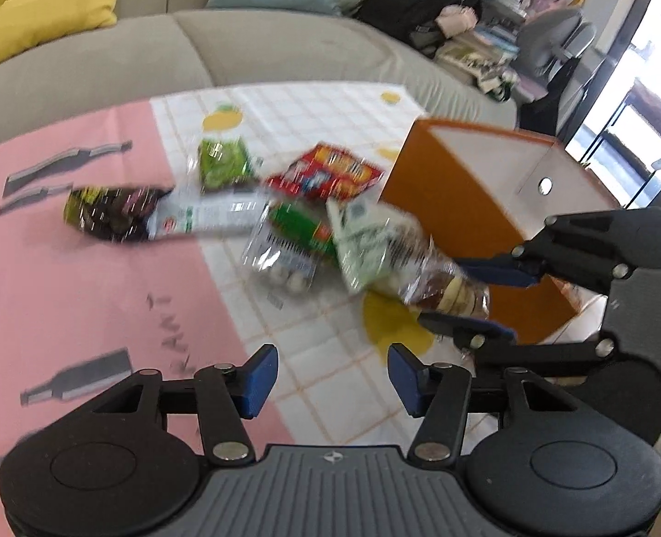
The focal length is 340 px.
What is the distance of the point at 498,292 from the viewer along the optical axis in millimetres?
236

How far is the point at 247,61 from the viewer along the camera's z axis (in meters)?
0.54

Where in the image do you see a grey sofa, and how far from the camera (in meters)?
(238, 50), 0.564 meters

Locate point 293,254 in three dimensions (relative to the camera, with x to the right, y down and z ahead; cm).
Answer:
(-2.9, -1.1, 26.9)

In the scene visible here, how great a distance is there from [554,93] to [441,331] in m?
1.35

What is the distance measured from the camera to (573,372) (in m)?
0.11

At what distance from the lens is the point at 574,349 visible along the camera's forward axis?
0.11 metres

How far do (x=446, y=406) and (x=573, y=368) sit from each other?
77 millimetres

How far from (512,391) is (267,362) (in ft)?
0.28

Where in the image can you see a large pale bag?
(368, 243)

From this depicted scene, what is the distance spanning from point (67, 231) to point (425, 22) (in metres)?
1.09

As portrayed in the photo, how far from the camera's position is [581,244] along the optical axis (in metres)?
0.14

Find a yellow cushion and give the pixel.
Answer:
(41, 4)

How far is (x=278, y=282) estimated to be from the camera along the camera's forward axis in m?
0.27

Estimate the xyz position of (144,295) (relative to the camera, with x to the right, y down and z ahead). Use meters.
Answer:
(-0.142, 0.021, 0.234)

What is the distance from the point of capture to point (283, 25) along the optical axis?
27.91 inches

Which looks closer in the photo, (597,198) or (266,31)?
(597,198)

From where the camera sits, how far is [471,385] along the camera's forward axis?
90mm

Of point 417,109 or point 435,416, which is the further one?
point 417,109

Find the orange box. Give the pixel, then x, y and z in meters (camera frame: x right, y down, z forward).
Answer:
(464,219), at (0.105, -0.038, 0.256)

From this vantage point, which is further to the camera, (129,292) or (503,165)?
(503,165)
